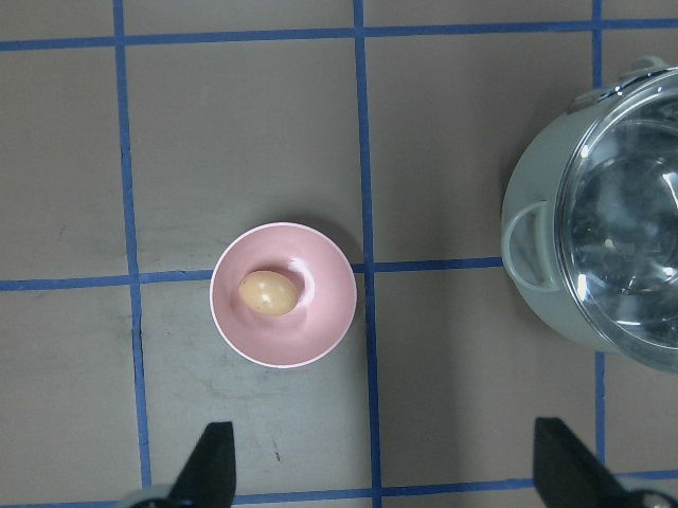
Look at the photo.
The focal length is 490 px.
Distance (the point at (x=357, y=77), the point at (x=656, y=468)) (metres) ... 0.52
Distance (the point at (x=253, y=29), the point at (x=588, y=437)) (metres) ... 0.55
Distance (the point at (x=85, y=474), the point at (x=333, y=393)) (metres) ... 0.27
camera depth of the point at (x=333, y=393) (metres) ... 0.51
the point at (x=85, y=474) z-depth (metres) ... 0.51
the point at (x=357, y=77) depth estimate (metres) ... 0.50
estimated depth of the point at (x=656, y=468) (metres) ... 0.52
